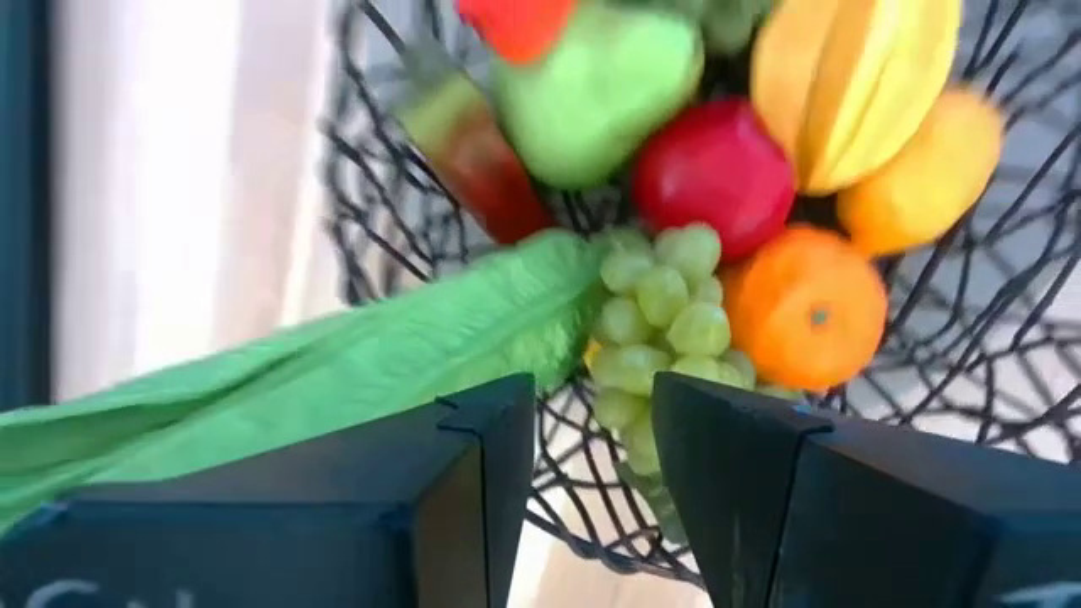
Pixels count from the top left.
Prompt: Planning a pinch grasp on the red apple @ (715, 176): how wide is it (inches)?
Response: Around 2.3 inches across.

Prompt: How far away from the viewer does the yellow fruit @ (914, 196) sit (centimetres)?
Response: Somewhere near 22.3 centimetres.

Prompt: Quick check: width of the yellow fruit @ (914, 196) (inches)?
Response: 1.4 inches, roughly.

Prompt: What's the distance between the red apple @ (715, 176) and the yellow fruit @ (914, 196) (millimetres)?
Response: About 85 millimetres.

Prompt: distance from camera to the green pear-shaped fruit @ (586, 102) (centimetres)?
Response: Depth: 20.8 centimetres.

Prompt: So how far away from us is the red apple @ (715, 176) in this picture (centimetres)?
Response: Looks like 21.6 centimetres.

